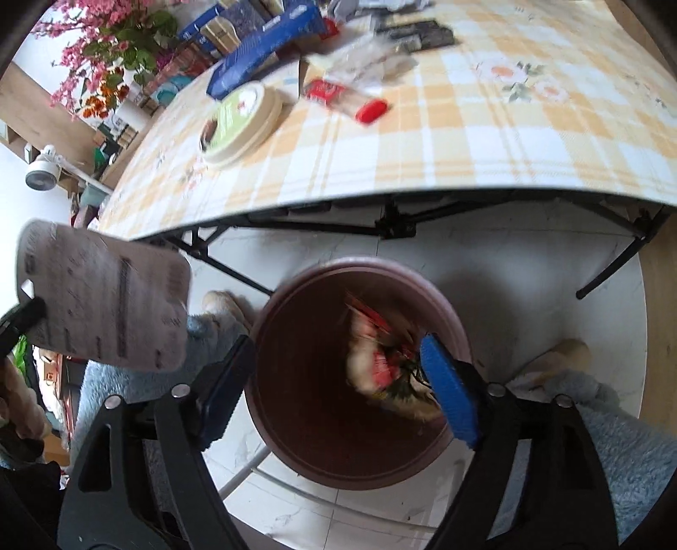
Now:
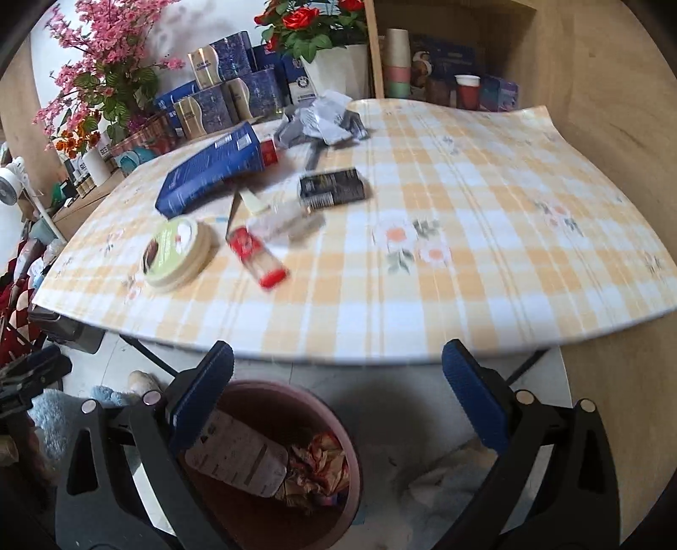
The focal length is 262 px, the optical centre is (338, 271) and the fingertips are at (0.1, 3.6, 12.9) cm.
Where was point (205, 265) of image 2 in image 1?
[279, 124]
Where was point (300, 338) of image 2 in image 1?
[426, 167]
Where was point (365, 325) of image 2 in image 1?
[503, 149]
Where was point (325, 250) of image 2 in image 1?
[428, 83]
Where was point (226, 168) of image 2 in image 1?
[285, 33]
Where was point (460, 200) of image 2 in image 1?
[555, 53]
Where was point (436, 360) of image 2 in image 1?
[591, 189]
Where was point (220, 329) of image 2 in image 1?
[312, 177]
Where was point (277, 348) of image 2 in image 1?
[397, 182]
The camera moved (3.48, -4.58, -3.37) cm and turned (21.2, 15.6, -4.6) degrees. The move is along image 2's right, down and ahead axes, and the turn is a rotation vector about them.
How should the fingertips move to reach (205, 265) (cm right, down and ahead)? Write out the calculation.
Match in image 1: (279, 124)
Lens distortion: too large to triangulate
Estimated depth: about 22.4 cm
Right of the camera: about -12.5 cm
Down from the camera: about -0.6 cm
Offset = (right, down, depth) - fingertips = (-12.5, -0.6, 22.4) - (0.1, 3.6, 12.9) = (-12.6, -4.2, 9.5) cm
If I closed now, would that point be between the fingertips? no
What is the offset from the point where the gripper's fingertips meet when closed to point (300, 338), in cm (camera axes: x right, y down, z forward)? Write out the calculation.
Match in image 1: (426, 167)
Lens distortion: too large to triangulate
Estimated depth: about 16.4 cm
Right of the camera: about -2.5 cm
Down from the camera: about 4.3 cm
Offset = (right, down, depth) - fingertips = (-2.5, 4.3, 16.4) - (0.1, 3.6, 12.9) = (-2.6, 0.7, 3.5) cm
If I closed now, would that point be between the fingertips? no
